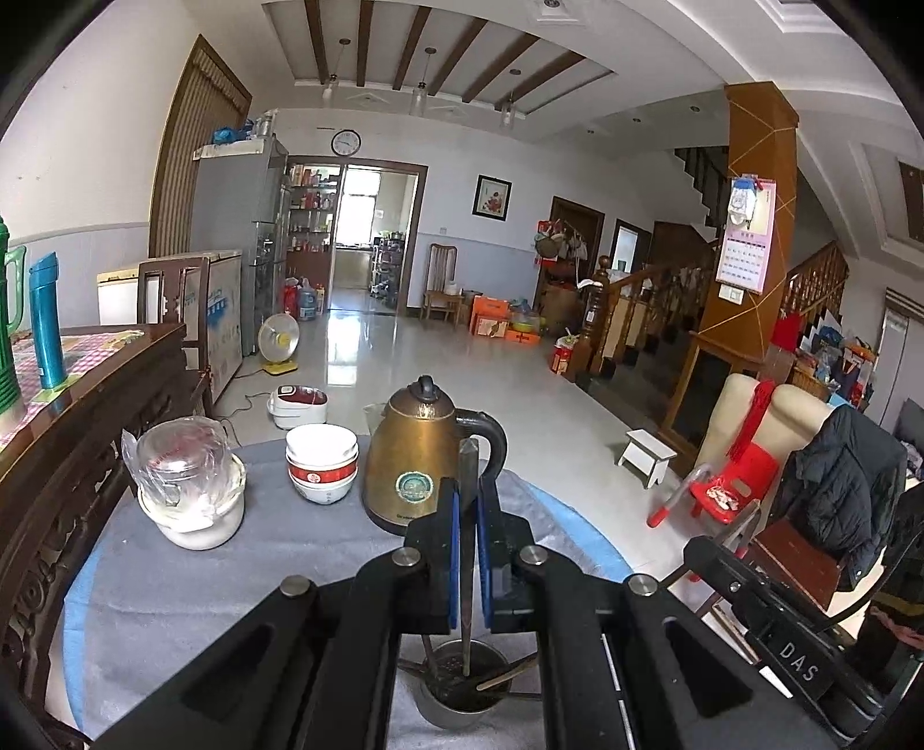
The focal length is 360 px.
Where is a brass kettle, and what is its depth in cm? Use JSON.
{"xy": [415, 441], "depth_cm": 47.5}
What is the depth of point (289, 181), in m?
3.17
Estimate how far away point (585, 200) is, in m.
4.47
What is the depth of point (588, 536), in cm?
56.3
